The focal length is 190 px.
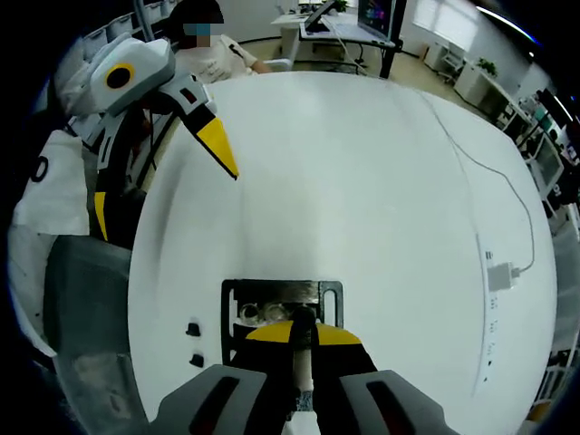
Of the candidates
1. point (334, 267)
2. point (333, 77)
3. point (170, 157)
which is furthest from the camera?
point (333, 77)

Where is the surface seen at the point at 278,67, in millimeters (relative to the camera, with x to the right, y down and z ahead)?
(-104, -869, 760)

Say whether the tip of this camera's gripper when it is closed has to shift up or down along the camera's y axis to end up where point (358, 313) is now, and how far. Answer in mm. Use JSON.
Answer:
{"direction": "down", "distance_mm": 33}

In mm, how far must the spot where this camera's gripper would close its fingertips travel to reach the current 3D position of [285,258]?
98

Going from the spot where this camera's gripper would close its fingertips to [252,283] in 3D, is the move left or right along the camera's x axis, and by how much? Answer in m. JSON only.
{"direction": "left", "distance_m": 0.046}

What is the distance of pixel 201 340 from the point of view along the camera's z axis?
0.604ft

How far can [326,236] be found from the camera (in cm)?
22.6

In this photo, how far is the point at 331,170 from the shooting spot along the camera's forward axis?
0.847ft

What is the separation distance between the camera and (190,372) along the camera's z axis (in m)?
0.167

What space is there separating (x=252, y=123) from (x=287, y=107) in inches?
3.02

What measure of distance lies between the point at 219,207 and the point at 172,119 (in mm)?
1869

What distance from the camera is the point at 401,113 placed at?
1.021ft

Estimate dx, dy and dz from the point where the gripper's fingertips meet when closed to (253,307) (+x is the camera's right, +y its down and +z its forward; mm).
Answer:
(-43, 7, 30)

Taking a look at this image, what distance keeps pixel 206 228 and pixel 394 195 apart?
0.856ft

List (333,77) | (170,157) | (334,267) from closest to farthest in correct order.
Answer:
(334,267) → (170,157) → (333,77)

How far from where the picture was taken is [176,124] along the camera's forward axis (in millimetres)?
1371

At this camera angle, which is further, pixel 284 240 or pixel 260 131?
pixel 260 131

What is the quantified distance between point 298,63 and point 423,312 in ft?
8.971

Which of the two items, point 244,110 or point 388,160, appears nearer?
point 388,160

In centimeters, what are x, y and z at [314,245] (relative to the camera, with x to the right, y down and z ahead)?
(1.9, 1.9, 22.3)

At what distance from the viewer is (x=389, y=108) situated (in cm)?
31.6

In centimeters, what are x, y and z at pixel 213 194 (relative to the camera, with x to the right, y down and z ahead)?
(-11.9, -4.9, 25.1)

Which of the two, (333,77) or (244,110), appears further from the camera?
(333,77)

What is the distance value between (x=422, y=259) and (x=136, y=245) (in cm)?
42.2

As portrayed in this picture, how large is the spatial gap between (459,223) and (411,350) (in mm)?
205

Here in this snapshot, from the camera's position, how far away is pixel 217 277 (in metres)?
0.211

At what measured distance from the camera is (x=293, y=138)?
0.924 ft
